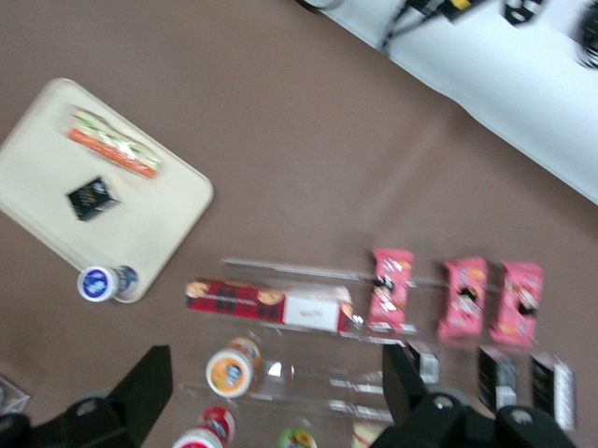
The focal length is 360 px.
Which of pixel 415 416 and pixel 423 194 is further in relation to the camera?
pixel 423 194

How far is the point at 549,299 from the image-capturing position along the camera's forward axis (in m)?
0.591

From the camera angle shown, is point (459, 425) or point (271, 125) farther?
point (271, 125)

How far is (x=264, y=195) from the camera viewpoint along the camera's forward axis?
635 millimetres

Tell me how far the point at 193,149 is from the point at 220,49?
0.196 metres

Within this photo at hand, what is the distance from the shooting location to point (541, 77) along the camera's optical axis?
0.595 metres

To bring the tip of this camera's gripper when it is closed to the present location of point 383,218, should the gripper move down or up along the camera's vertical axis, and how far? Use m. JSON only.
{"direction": "up", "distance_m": 0.063}

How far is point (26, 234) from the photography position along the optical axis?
65.5 centimetres

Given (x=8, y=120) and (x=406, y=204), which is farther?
(x=8, y=120)

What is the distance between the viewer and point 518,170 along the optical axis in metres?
0.612

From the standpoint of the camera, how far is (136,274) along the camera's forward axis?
0.632 m

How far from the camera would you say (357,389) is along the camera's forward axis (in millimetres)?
596

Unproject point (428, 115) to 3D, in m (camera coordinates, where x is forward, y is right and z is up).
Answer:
(0.630, 0.220, 0.192)

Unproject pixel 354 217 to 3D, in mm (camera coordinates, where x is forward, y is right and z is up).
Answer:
(623, 89, 11)

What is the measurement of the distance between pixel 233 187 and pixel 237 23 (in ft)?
1.012

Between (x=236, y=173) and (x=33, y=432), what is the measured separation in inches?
22.28

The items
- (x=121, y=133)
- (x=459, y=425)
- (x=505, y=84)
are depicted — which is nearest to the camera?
(x=459, y=425)

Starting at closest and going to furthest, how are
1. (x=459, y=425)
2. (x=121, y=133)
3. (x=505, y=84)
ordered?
(x=459, y=425)
(x=505, y=84)
(x=121, y=133)

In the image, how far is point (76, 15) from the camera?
2.251ft

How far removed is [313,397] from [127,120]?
59.4cm

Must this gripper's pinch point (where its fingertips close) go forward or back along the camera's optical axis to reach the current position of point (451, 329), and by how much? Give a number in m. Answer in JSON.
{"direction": "forward", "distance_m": 0.385}

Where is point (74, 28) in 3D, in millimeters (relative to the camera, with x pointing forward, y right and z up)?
(684, -439, 377)

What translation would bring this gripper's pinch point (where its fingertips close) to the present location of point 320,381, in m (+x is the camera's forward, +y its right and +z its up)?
(0.446, 0.040, -0.210)

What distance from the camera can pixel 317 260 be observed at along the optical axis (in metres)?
0.620

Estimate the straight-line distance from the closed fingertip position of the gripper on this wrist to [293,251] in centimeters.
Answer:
46.9

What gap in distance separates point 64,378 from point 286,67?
681 mm

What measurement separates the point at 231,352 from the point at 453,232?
408mm
